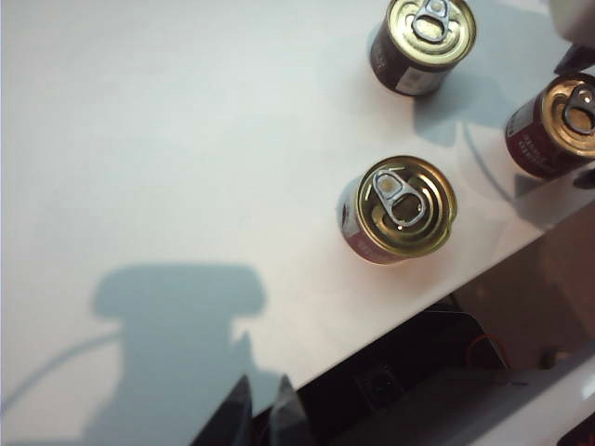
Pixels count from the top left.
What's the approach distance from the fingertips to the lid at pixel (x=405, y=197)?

13.4 cm

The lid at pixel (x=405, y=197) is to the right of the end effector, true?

yep

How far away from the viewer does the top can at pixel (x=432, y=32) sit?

24.3 cm

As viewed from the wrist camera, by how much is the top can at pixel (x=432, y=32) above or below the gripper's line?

up 5.8 cm

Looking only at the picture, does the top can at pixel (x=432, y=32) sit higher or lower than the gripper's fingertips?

higher

